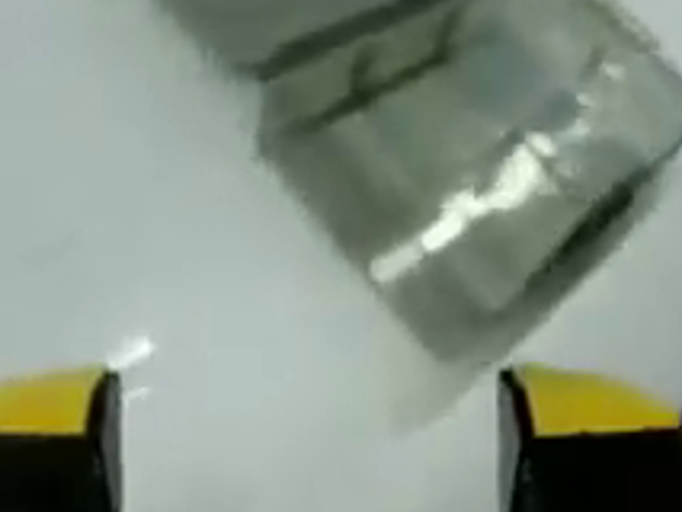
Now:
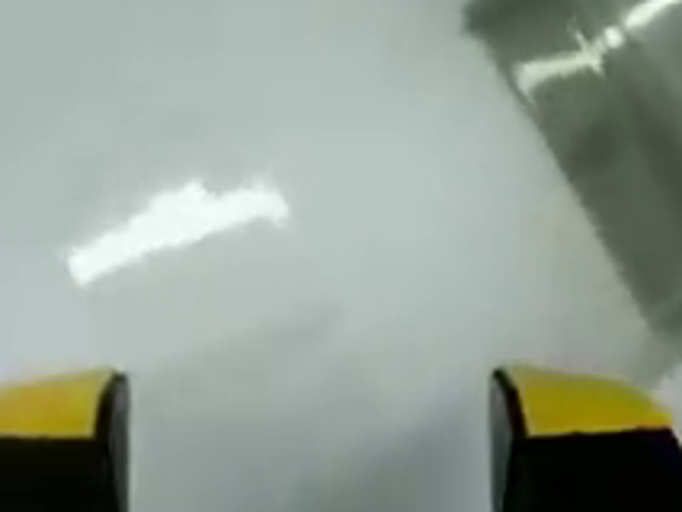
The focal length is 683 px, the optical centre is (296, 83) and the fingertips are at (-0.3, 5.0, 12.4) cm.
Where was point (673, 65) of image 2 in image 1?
[443, 161]
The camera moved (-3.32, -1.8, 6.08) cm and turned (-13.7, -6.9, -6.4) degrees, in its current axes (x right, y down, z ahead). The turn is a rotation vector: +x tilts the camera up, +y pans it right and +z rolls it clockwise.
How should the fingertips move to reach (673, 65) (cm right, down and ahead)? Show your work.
In image 1: (443, 161)
Lens distortion: too large to triangulate
Estimated depth ~ 20.2 cm
Right of the camera ~ 12.6 cm
Down from the camera ~ -0.6 cm
Offset = (right, down, depth) - fingertips = (12.6, -0.6, 20.2) - (-0.3, 5.0, 12.4) = (12.9, -5.6, 7.8) cm
Between the fingers? no
